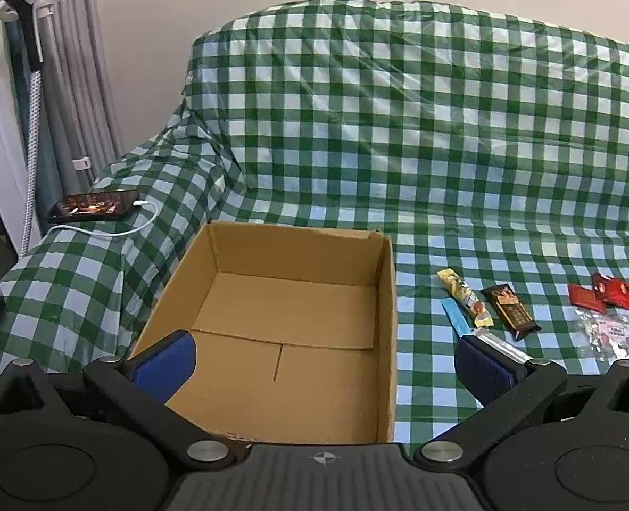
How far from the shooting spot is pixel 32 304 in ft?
1.358

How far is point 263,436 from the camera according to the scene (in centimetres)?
43.1

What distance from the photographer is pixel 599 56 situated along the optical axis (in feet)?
1.935

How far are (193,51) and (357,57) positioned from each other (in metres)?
0.354

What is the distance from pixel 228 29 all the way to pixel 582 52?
749 millimetres

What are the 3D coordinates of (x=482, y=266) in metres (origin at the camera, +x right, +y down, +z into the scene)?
(0.309, 0.023, 0.691)

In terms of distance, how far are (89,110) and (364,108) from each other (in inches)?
30.87

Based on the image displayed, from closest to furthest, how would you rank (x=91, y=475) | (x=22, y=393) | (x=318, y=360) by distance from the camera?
(x=91, y=475), (x=22, y=393), (x=318, y=360)

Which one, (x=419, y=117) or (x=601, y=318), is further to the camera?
(x=419, y=117)

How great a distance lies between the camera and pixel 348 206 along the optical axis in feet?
2.733

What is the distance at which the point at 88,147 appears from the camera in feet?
3.245

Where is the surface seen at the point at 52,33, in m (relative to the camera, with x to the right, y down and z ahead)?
(-0.604, -0.498, 0.657)

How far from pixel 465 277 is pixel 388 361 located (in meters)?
0.331

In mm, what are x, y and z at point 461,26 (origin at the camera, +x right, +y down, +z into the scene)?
(282, -441, 641)

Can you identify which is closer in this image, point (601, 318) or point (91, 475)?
point (91, 475)

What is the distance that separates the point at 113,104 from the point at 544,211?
4.002 feet

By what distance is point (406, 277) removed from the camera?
68.7 cm

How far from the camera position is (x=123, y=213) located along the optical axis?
1.824 ft

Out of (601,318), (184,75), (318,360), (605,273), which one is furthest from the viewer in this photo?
(184,75)

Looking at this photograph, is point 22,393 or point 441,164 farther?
point 441,164

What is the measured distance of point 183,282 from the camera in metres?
0.533

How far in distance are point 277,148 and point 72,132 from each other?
1.780 feet

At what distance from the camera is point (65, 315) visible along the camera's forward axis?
1.416 ft
